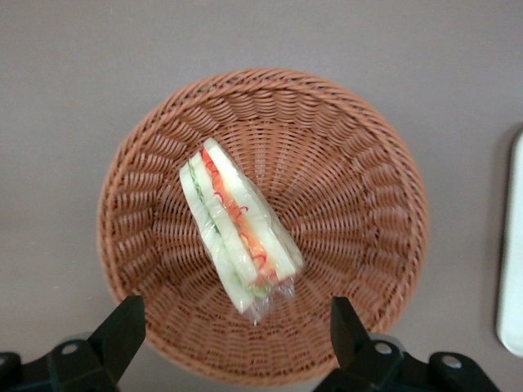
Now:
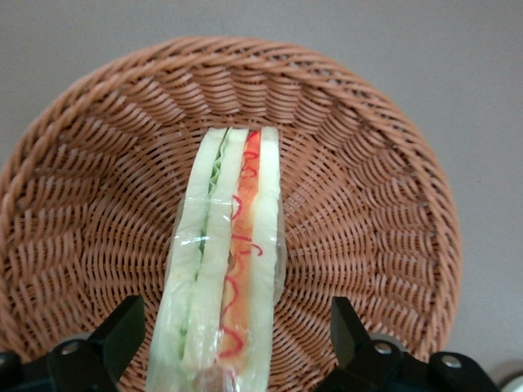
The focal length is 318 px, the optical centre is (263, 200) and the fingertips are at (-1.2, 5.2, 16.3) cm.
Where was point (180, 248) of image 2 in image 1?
[207, 240]
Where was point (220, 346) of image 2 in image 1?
[255, 266]
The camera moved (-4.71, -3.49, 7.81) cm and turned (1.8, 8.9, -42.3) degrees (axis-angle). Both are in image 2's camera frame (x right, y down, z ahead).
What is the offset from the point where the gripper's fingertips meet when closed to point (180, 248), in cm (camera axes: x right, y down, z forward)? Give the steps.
In image 1: (207, 240)
Lens distortion: small
Without the rotation = (207, 240) rotated by (-1.8, -8.9, 42.3) degrees = (142, 183)
Shift in y = 183 - 248 = -65 px
Pixels from centre = 183 - 200 = -17 px
Depth = (focal length × move down - pixels from centre × move ahead) / shift = (318 × (-3.49) - (-17) × 7.81) / (-65) = (-1109.82 - (-132.77)) / (-65) = -977.05 / (-65) = 15.0 cm
Right of the camera = (x - centre x) × depth / focal length = (180 - 263) × 15.0 / 318 = -3.9 cm
Down from the camera = (y - centre y) × depth / focal length = (248 - 200) × 15.0 / 318 = 2.3 cm
From the fingertips = (right, down, depth) - fingertips = (-3.9, 2.3, 15.0) - (-1.2, 5.2, 16.3) = (-2.7, -2.9, -1.3) cm
Would closing now pinch that exact spot? no
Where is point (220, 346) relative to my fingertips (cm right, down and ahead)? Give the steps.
In image 1: (255, 266)
Lens distortion: small
Without the rotation = (255, 266) rotated by (-1.8, -8.9, 42.3) degrees = (161, 236)
Shift in y = 236 - 346 = -110 px
Pixels from centre = 236 - 200 = 36 px
Depth = (focal length × move down - pixels from centre × move ahead) / shift = (318 × (-3.49) - 36 × 7.81) / (-110) = (-1109.82 - 281.16) / (-110) = -1390.98 / (-110) = 12.6 cm
Right of the camera = (x - centre x) × depth / focal length = (220 - 263) × 12.6 / 318 = -1.7 cm
Down from the camera = (y - centre y) × depth / focal length = (346 - 200) × 12.6 / 318 = 5.8 cm
From the fingertips = (right, down, depth) - fingertips = (-1.7, 5.8, 12.6) - (-1.2, 5.2, 16.3) = (-0.5, 0.6, -3.7) cm
Would closing now pinch that exact spot? maybe
